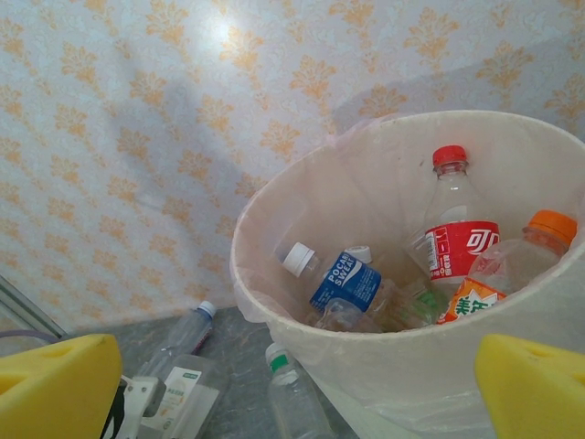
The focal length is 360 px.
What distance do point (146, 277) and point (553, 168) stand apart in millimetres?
679

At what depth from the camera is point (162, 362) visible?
0.577 metres

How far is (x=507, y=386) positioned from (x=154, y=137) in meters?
0.532

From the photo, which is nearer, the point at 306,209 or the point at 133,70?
the point at 306,209

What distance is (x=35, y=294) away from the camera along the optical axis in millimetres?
789

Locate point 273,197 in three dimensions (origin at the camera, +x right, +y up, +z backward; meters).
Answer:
(-0.022, 0.019, -0.357)

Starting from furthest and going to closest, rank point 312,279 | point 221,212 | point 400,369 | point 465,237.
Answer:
1. point 221,212
2. point 312,279
3. point 465,237
4. point 400,369

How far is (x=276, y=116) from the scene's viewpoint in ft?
1.576

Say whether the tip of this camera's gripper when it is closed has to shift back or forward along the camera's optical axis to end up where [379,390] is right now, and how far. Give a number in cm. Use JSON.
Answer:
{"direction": "forward", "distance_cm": 11.4}

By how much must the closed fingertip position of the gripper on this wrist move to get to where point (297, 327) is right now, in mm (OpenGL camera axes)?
(0, -27, -107)

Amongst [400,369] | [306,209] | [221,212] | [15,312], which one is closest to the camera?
[400,369]

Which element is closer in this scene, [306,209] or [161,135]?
[306,209]

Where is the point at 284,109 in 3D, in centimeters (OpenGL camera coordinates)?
(-1.5, 14.2, -47.3)

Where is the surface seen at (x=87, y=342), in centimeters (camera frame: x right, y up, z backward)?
(-4.9, -2.9, -8.3)

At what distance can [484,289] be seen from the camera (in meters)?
0.239

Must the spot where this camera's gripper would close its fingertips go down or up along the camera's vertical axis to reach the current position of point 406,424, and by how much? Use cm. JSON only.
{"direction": "down", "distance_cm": 9.5}

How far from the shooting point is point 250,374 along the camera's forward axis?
550mm

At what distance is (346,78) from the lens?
440 millimetres

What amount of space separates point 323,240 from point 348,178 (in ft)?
0.249

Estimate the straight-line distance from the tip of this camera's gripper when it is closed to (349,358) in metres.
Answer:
0.111

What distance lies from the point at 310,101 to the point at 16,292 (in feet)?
2.559

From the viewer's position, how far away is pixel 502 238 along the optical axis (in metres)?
0.323

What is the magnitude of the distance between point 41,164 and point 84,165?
0.252 ft

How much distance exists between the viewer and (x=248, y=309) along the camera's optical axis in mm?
241

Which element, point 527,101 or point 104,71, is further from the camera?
point 104,71

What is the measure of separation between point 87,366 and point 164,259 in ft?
2.052

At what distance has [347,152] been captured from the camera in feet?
1.244
